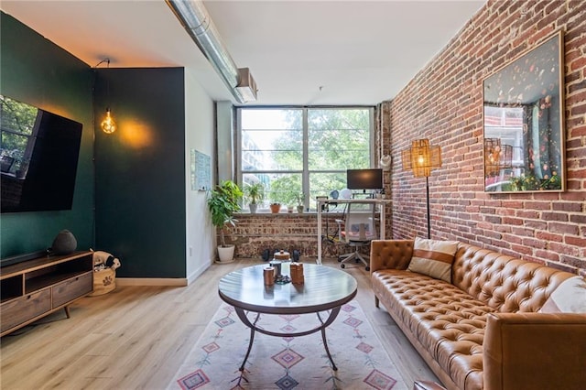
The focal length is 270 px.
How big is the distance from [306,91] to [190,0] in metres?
2.81

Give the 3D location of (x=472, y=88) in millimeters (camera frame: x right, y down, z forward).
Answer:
(1712, -1020, 2615)

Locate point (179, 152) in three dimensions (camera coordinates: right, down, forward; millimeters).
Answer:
(-1478, -556, 3572)

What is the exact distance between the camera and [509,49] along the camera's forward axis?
83.9 inches

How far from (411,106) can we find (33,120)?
453 cm

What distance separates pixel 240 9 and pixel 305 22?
2.06ft

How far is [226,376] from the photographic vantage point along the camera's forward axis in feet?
5.80

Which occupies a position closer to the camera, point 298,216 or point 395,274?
point 395,274

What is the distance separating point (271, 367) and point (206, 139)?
369 centimetres

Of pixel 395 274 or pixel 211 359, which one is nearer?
pixel 211 359

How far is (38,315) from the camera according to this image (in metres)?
2.27

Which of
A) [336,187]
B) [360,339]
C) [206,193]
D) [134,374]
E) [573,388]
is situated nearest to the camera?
[573,388]

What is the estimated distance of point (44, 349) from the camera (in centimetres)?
210

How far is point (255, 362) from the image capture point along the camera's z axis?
1913 millimetres

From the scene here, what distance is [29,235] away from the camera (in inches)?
105

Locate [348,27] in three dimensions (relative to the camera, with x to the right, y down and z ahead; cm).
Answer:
(56, -169, 275)

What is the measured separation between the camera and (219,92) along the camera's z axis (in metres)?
4.55

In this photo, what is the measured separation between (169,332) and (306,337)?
46.4 inches

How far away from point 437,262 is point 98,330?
3.09 metres

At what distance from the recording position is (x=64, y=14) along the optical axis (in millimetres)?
2488

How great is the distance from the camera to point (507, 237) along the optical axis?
218cm

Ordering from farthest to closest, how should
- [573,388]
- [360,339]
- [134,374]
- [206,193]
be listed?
1. [206,193]
2. [360,339]
3. [134,374]
4. [573,388]

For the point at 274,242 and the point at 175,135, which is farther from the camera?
the point at 274,242
